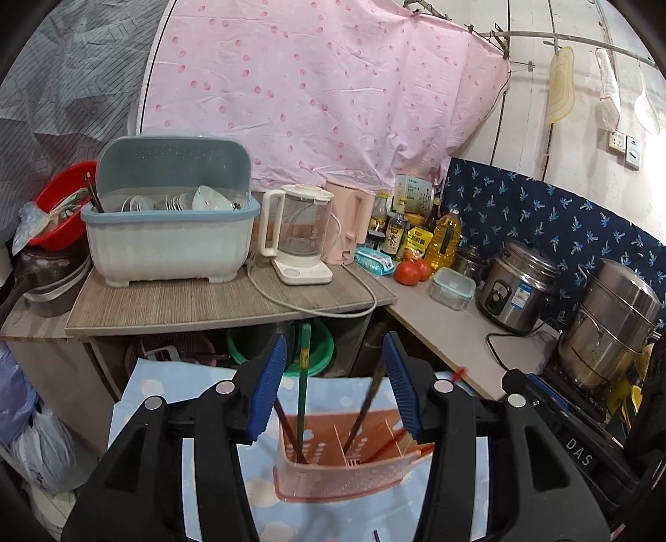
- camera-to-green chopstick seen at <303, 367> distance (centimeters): 21
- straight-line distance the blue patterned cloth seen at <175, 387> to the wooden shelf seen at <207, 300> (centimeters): 20
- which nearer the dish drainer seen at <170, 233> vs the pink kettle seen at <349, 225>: dish drainer
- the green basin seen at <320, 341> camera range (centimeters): 82
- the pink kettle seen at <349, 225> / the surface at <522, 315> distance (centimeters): 62
